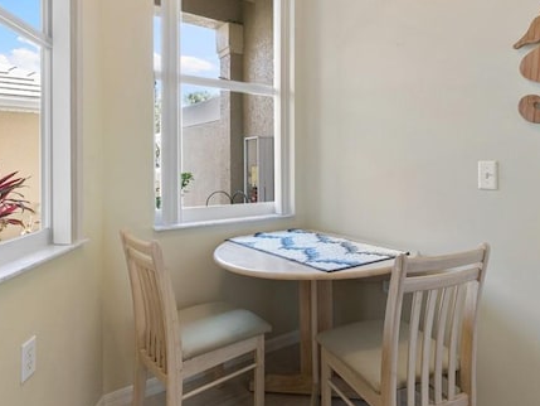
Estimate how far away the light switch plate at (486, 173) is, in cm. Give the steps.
Edges: (488, 160), (488, 190)
Physical span ≈ 13.3 cm
Span in the image = 190 - 160 = 30 px
Focal length ≈ 360 px
Distance from the camera = focal length * physical span / span in the image = 360 * 13.3 / 30 = 159.6 cm
